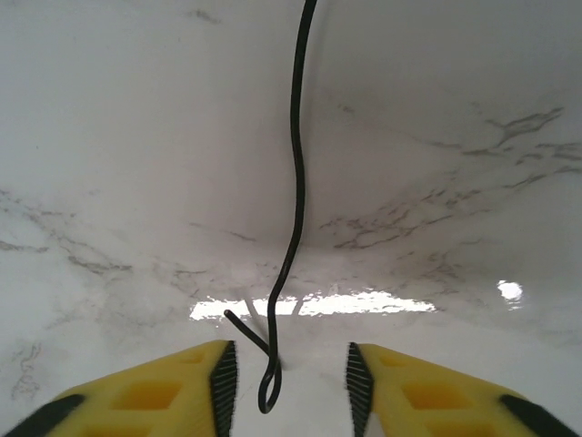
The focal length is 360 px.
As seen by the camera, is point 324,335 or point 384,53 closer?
point 384,53

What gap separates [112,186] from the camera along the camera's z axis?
0.132 m

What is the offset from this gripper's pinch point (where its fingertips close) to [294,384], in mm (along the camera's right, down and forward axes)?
(1, 27, 44)

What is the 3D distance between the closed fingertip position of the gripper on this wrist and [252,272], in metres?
0.042

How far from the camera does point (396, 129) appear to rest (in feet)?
0.342

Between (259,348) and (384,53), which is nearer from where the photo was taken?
(384,53)

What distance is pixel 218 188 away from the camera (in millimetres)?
123

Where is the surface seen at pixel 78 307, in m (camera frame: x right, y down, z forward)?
(-0.091, 0.037, 0.153)

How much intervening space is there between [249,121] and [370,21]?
45 mm

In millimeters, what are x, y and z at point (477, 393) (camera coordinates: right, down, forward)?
(34, 31, 65)

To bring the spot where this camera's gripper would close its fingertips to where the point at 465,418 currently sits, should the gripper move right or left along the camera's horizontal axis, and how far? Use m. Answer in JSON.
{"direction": "right", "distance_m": 0.028}

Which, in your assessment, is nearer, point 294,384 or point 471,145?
point 471,145

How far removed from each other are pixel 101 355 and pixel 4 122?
103 millimetres

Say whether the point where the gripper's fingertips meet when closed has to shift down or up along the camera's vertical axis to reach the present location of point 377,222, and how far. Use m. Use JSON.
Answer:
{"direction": "up", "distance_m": 0.035}

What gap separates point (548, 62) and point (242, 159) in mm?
89

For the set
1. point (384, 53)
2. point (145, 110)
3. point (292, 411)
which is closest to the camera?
point (384, 53)

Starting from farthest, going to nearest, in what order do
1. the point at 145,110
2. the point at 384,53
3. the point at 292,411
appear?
1. the point at 292,411
2. the point at 145,110
3. the point at 384,53

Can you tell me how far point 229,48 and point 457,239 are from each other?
9.1cm

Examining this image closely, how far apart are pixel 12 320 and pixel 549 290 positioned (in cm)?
21.6

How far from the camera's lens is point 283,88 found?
4.28 inches

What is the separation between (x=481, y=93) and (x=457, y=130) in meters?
0.011

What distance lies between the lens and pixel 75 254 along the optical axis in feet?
0.477

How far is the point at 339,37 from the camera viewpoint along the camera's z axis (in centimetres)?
10.1

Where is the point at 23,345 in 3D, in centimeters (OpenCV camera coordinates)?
(-12.6, 5.9, 16.8)

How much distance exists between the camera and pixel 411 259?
11.4 cm

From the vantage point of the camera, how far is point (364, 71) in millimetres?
102

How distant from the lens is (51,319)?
15.9 centimetres
